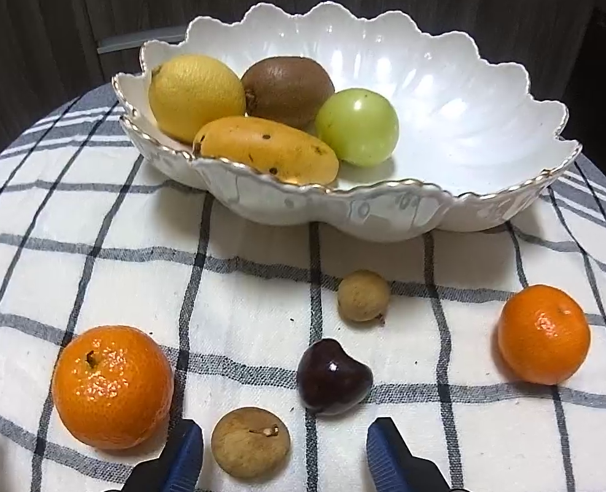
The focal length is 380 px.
(1) Please report the distance between the lens and pixel 503,281. Use cm.
Solution: 18.9 cm
(2) Need depth of pixel 517,422 from the camera. Use cm.
Solution: 13.6 cm
(3) Estimate the camera's range to pixel 197,168. Use cm.
Solution: 14.3 cm
(4) How far does pixel 358,111 lie from the point of view of this shot (cm)?
Solution: 20.0 cm
(5) Let me check the distance from pixel 197,168 to pixel 110,207. Use cm.
Solution: 10.4 cm
(6) Pixel 104,283 to pixel 503,281, how far (cm)?
Solution: 21.2 cm
